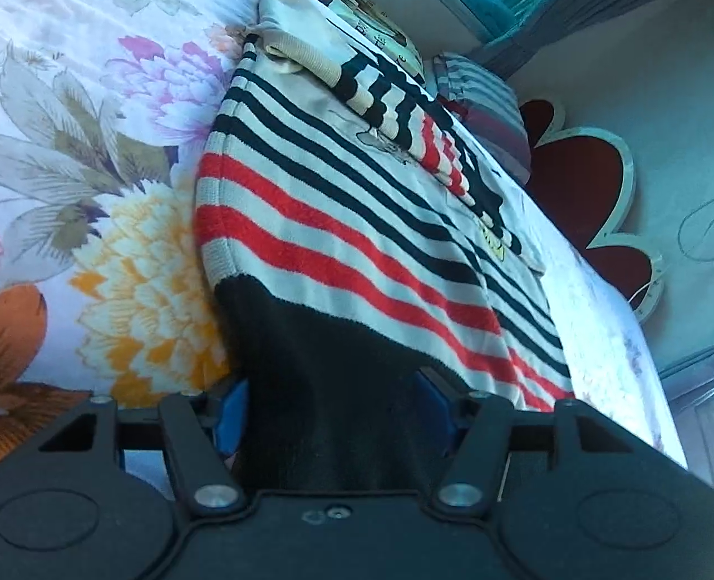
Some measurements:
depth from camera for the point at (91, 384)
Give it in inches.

roughly 4.2 inches

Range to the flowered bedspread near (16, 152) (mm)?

roughly 111 millimetres

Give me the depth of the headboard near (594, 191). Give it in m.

roughly 1.568 metres

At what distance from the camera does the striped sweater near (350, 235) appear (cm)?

roughly 24.3 centimetres

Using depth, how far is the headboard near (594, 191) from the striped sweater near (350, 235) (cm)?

roughly 173.1 centimetres

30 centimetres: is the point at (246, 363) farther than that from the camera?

no

